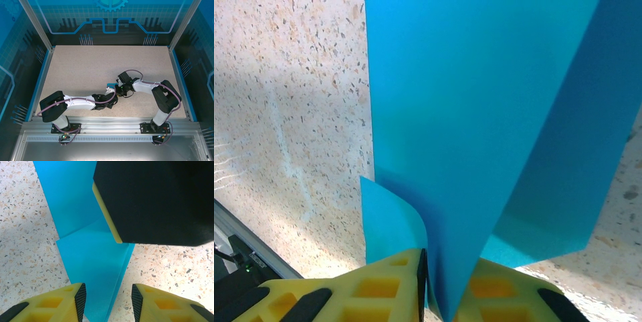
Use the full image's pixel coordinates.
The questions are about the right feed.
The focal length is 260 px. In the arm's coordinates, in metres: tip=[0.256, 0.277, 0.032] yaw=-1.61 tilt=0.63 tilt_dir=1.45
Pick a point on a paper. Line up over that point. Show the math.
Paper: pixel (481, 134)
Spot straight below the gripper: (465, 227)
Gap right in the image ≈ 0.006 m
Gap up in the image ≈ 0.043 m
Image right, in the arm's axes = (cos(yaw), sin(yaw)) = (cos(-1.61), sin(-1.61)) = (-0.039, -0.999)
Image up, in the arm's axes = (-sin(yaw), cos(yaw)) = (0.999, -0.039)
Move = gap right * image right + gap up * image up = 0.006 * (-0.039, -0.999) + 0.043 * (0.999, -0.039) = (0.043, -0.008) m
Target = tip + move = (0.256, 0.277) + (0.043, -0.008) = (0.299, 0.269) m
Length of the move = sqrt(0.043^2 + (-0.008)^2) = 0.044 m
Lined up before the move (within 0.02 m)? 0.044 >= 0.02, so no
